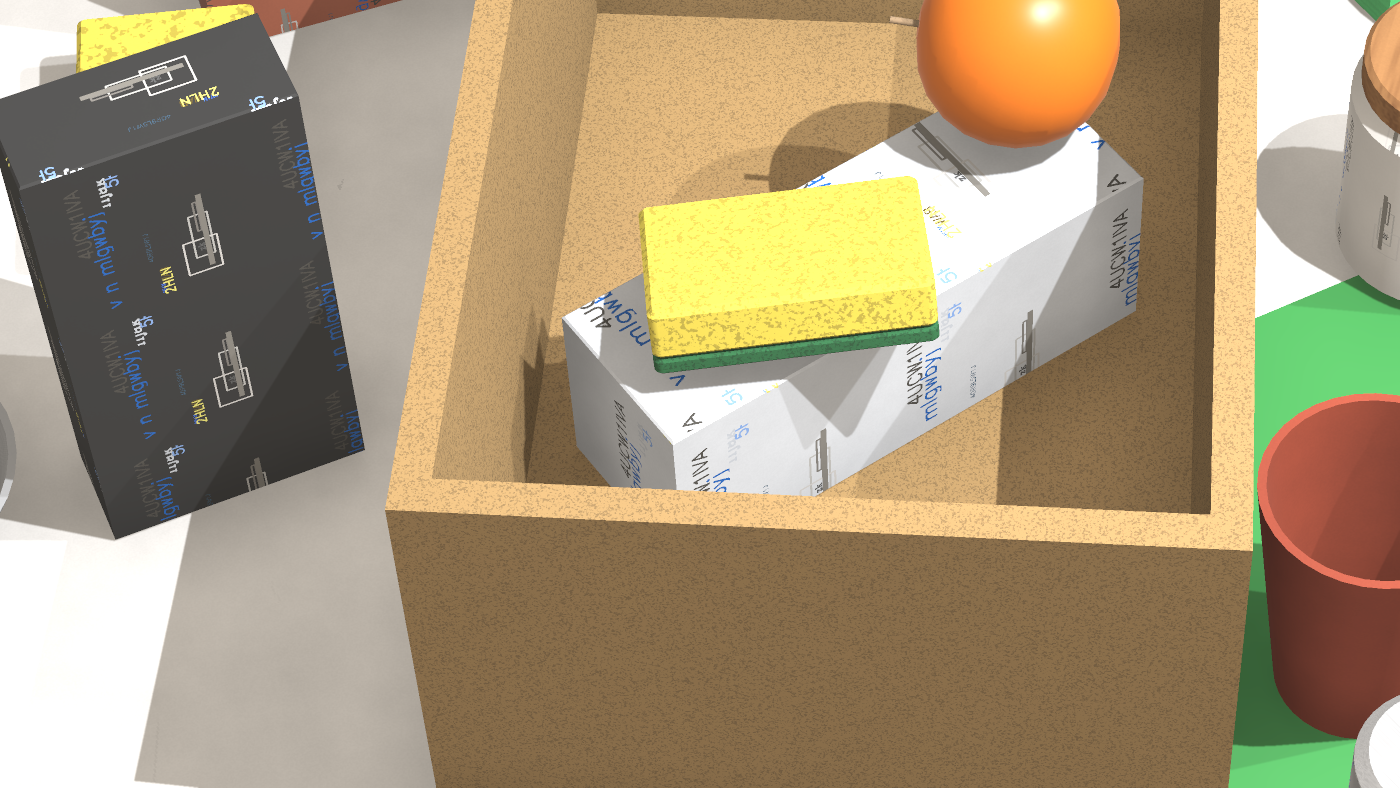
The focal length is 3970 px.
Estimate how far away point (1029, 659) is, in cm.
122.9
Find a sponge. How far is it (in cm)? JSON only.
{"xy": [787, 274], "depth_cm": 132.2}
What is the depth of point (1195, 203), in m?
1.479
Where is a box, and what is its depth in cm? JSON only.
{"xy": [182, 272], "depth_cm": 132.1}
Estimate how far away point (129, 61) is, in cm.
129.4
